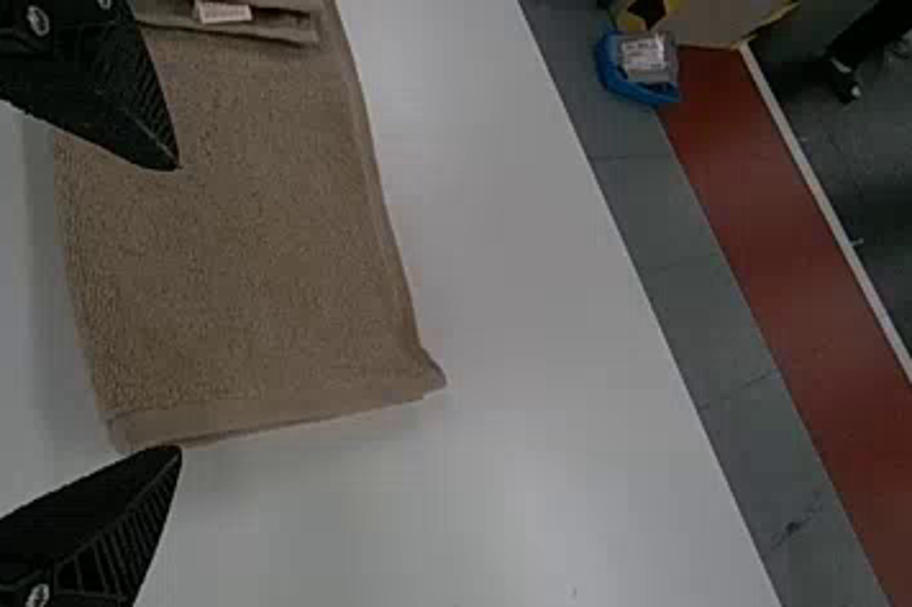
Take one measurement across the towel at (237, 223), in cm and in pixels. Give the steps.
Actual size: about 16.4 cm
Opposite edges: (67, 260), (380, 193)
Size in pixels = sqrt((380 - 67)^2 + (260 - 193)^2) = 320 px
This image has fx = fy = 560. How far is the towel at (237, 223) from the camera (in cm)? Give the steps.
Distance from the camera = focal length * actual size / size in pixels = 560 * 16.4 / 320 = 28.7 cm
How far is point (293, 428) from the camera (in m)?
0.27
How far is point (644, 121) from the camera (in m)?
2.00
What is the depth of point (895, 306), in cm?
243.3
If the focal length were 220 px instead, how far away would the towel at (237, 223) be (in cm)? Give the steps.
Distance from the camera = focal length * actual size / size in pixels = 220 * 16.4 / 320 = 11.3 cm
